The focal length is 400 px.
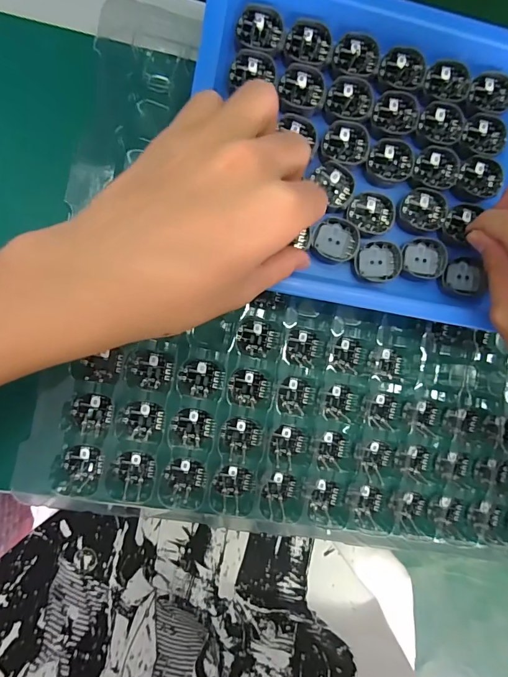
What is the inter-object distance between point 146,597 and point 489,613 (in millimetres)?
1246

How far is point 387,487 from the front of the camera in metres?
0.28

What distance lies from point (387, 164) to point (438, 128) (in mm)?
40

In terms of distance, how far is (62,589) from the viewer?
251mm

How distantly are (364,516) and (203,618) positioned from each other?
0.14m

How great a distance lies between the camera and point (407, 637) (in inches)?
14.37

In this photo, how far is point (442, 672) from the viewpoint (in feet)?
3.51

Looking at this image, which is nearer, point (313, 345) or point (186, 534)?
point (313, 345)

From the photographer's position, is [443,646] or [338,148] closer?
[338,148]

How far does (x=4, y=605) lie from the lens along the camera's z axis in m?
0.22

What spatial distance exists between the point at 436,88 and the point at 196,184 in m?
0.20

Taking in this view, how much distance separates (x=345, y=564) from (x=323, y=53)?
387 mm

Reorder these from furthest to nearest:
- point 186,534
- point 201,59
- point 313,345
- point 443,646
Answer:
point 443,646 > point 186,534 > point 313,345 > point 201,59

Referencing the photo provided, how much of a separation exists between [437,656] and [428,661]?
0.090ft

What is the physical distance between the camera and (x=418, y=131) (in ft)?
0.82

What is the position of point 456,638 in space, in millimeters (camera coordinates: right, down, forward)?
(549, 814, 1095)

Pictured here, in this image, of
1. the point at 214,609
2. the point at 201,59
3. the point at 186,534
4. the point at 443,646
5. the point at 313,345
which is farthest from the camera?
the point at 443,646

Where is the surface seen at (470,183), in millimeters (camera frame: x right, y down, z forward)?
(137, -98, 254)

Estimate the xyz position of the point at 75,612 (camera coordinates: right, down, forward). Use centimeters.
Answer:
(-11.1, 16.9, 25.0)

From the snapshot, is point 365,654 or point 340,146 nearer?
point 340,146

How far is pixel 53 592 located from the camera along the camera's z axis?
24.5 centimetres

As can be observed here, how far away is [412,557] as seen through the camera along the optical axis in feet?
3.63

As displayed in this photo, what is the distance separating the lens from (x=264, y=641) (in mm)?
292
